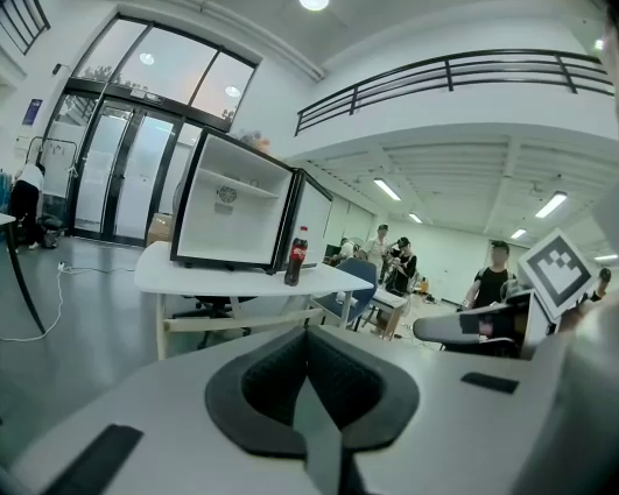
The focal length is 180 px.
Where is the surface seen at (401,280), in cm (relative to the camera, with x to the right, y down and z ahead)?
(126.8, 45.3, 225.1)

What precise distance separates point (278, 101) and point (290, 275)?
4.25 m

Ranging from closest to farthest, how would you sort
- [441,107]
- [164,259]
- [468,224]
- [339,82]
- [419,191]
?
[164,259], [441,107], [339,82], [419,191], [468,224]

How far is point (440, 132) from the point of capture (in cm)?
147.0

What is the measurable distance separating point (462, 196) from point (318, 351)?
486.7 centimetres

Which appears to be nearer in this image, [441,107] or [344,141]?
[441,107]

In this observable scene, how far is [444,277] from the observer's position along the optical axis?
4.99 m

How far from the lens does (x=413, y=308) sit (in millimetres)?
3892

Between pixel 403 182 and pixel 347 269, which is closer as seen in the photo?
pixel 347 269

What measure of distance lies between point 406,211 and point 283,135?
431.9 centimetres

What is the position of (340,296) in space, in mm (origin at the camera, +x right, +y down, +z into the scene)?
(288, 450, 1568)

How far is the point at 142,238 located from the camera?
2.49 m

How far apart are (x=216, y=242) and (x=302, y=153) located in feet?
9.92

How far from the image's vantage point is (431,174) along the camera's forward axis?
9.632 feet

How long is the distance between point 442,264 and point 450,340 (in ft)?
21.56

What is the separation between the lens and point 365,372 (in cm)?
6.3

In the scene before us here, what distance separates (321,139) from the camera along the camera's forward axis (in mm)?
2799

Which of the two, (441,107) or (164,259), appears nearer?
(164,259)

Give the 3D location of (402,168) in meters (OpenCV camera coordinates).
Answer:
(1.888, -1.596, 3.134)

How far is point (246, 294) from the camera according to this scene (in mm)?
536

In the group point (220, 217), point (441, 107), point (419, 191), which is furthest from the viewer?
point (419, 191)

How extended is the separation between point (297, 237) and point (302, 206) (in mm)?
189

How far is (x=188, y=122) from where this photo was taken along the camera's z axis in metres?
2.50
